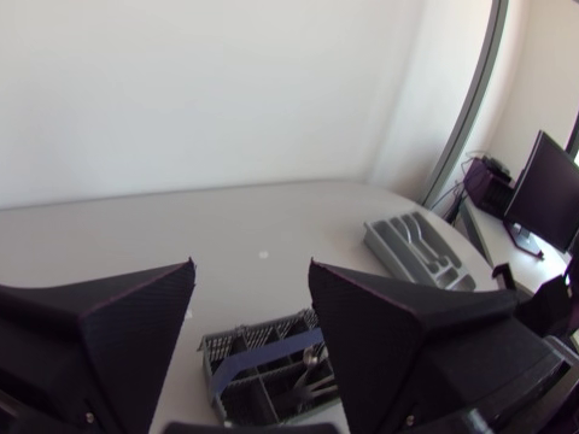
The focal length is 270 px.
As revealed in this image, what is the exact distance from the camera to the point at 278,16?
21.27 inches

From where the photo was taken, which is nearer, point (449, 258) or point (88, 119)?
point (88, 119)

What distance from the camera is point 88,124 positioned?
1.580 feet

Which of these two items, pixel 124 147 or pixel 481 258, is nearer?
pixel 124 147

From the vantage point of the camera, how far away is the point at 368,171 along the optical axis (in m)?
1.120

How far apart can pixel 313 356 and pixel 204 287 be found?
0.276m

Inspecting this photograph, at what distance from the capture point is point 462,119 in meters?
0.840

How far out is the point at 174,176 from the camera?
0.697 meters

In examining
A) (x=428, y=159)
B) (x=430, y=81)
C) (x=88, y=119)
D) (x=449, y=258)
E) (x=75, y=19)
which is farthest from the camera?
(x=428, y=159)

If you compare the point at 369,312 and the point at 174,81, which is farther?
the point at 174,81

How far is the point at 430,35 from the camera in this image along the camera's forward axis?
2.602 ft

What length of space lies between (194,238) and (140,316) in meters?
0.585

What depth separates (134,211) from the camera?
0.617 meters

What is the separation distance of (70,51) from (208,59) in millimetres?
326

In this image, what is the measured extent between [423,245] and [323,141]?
0.473 metres

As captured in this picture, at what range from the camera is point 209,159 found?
28.36 inches

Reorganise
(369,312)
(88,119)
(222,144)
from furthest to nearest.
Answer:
(222,144)
(88,119)
(369,312)

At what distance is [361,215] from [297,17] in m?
0.623

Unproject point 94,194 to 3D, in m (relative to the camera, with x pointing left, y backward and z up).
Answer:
(0.519, -0.599, 0.053)

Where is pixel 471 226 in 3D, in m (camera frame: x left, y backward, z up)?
(-0.937, -1.181, -0.064)

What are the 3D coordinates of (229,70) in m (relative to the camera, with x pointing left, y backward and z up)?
(0.136, -0.583, 0.355)

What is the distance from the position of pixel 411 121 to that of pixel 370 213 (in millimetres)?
500

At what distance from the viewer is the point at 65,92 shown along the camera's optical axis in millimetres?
403
